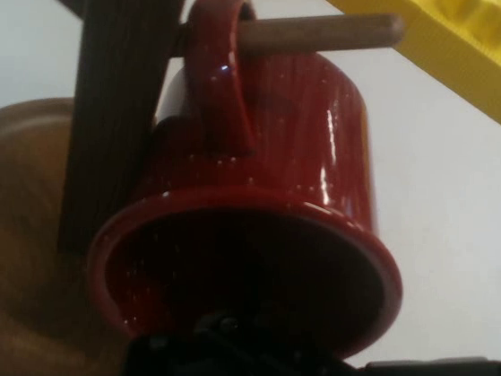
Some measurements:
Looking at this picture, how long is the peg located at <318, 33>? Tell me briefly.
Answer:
Somewhere around 4.5 cm.
